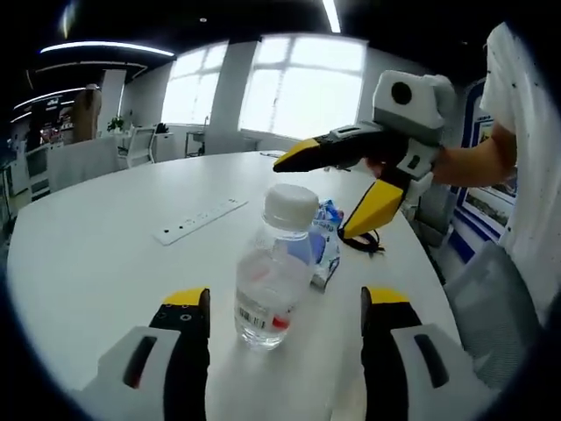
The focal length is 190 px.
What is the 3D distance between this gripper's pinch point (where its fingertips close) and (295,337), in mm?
122

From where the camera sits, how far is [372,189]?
0.381ft

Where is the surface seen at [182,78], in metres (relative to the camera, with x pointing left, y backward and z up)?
(2.261, -2.801, 2.839)

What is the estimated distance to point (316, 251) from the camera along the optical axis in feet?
1.157

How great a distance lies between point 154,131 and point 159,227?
7.619ft

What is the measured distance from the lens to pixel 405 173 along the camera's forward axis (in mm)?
116

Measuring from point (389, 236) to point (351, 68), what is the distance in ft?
8.364

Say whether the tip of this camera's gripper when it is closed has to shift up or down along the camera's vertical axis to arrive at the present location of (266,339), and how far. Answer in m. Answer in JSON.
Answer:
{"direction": "down", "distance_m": 0.074}

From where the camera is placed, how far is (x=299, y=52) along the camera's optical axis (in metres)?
2.057

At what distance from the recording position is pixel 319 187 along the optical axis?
0.866 metres

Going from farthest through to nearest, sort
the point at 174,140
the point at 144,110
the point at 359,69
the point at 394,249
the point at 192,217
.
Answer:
the point at 144,110, the point at 174,140, the point at 359,69, the point at 394,249, the point at 192,217

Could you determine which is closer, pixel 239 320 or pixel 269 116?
pixel 239 320

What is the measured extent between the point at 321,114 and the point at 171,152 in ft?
8.640

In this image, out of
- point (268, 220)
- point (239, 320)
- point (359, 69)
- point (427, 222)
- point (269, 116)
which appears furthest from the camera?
point (269, 116)

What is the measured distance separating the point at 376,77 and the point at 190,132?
298.0cm

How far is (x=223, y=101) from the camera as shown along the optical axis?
2.647 meters

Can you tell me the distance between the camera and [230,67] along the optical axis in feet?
7.887

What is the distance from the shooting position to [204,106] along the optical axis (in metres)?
2.860

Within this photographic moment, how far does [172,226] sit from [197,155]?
276.7 cm

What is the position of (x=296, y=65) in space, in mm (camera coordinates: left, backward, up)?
(-157, -2147, 2140)

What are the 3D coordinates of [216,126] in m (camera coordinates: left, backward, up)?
(1.207, -2.830, 1.424)

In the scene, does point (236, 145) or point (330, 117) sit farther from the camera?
point (330, 117)

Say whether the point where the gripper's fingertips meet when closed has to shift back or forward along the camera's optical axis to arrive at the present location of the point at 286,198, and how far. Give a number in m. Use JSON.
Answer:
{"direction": "back", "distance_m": 0.022}

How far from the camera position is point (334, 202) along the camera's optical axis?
2.295 ft

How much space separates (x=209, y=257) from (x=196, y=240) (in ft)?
0.181

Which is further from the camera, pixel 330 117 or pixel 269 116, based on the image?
pixel 269 116

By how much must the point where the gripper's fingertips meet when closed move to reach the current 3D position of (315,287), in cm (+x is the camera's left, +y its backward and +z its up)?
(-4.9, -14.8, -7.5)
